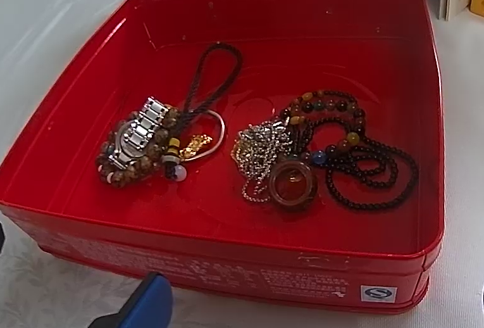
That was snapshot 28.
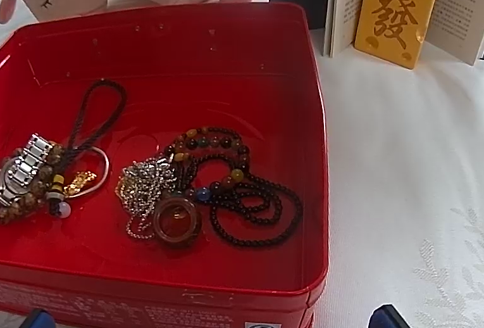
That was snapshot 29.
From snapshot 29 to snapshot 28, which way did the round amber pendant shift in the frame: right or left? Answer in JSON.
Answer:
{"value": "right"}
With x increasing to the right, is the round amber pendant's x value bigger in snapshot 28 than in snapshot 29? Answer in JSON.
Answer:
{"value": "yes"}
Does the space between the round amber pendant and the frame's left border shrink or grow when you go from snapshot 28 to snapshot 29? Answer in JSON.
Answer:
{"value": "shrink"}
